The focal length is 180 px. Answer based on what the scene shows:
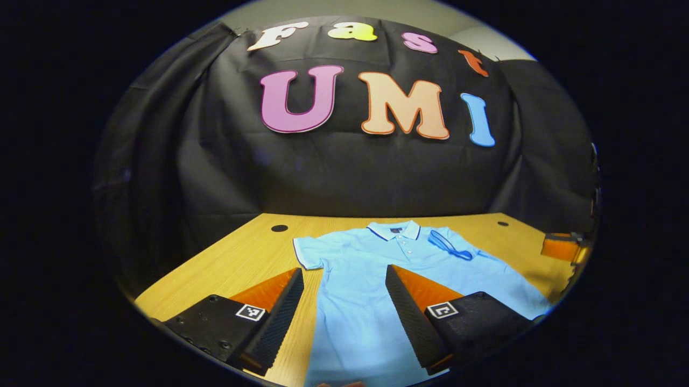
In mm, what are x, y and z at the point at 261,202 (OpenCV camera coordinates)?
(-316, 19, 613)

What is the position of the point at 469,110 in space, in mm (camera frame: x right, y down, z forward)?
(529, -420, 489)

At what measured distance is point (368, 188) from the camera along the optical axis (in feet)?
1.925

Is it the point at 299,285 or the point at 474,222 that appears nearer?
the point at 299,285

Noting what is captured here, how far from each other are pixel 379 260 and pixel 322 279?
0.421ft

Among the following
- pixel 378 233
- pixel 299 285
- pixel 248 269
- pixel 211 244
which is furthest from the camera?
pixel 211 244

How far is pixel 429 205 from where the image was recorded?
0.598 m

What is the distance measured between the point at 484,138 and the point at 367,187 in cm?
58.8

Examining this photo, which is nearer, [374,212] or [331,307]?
[331,307]

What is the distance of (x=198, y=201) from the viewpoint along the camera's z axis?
0.538 metres

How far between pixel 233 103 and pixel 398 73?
0.654 metres

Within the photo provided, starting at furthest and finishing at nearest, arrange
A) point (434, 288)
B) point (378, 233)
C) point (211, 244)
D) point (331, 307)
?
point (211, 244) > point (378, 233) > point (331, 307) > point (434, 288)

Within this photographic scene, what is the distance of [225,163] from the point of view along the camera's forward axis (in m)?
0.542

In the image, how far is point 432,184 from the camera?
573mm

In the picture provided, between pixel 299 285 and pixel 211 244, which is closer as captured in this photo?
pixel 299 285

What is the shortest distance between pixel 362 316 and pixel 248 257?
28.7cm

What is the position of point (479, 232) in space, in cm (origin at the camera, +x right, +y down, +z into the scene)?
(43.5, 12.6, 41.6)

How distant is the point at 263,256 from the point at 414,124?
647mm

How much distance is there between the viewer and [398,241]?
16.58 inches

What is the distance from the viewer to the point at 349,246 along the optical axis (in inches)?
15.62

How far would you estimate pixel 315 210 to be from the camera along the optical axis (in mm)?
621

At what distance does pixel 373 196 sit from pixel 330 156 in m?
0.215

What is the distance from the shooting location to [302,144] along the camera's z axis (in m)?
0.548
